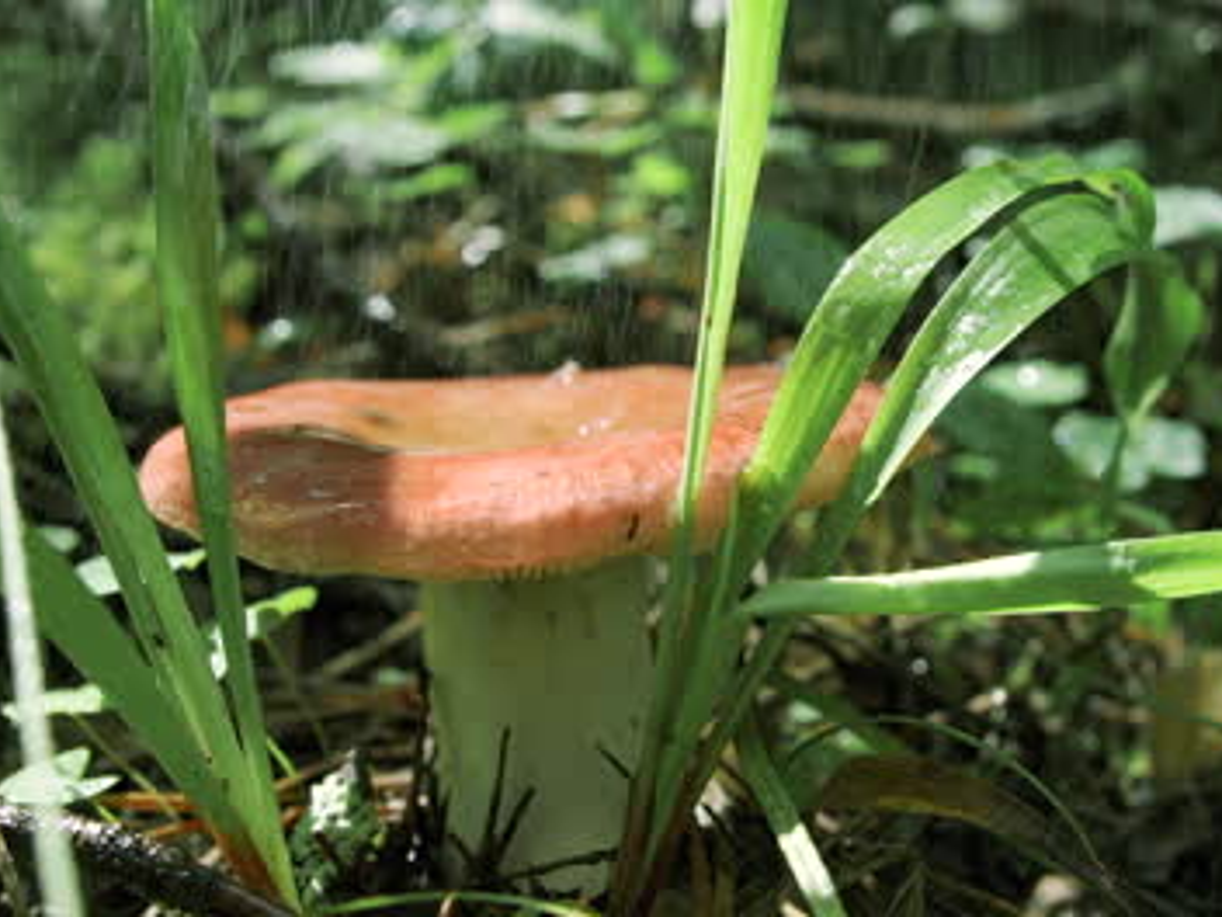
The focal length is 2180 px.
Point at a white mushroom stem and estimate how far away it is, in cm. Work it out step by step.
Location: (543, 710)
Edges: (539, 880), (546, 578)
Size in the image = sqrt((546 - 539)^2 + (880 - 578)^2) = 302 px
Actual size: about 4.3 cm
Distance = focal length * actual size / size in the image = 2180 * 4.3 / 302 = 31.0 cm
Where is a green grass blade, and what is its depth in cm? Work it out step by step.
Location: (827, 401)
Edges: (661, 824), (994, 164)
Size in the image = sqrt((994 - 661)^2 + (824 - 164)^2) = 739 px
Actual size: about 9.0 cm
Distance = focal length * actual size / size in the image = 2180 * 9.0 / 739 = 26.5 cm
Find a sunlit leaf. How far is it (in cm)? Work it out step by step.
Location: (1140, 449)
Edges: (1053, 435), (1202, 456)
Size in the image = sqrt((1202 - 1053)^2 + (456 - 435)^2) = 150 px
Actual size: about 2.8 cm
Distance = focal length * actual size / size in the image = 2180 * 2.8 / 150 = 40.7 cm
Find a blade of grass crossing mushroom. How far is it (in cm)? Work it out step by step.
Location: (873, 321)
Edges: (657, 835), (1060, 161)
Size in the image = sqrt((1060 - 657)^2 + (835 - 161)^2) = 785 px
Actual size: about 9.9 cm
Distance = focal length * actual size / size in the image = 2180 * 9.9 / 785 = 27.5 cm
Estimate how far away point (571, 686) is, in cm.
31.1
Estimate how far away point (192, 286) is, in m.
0.261
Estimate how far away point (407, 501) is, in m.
0.268
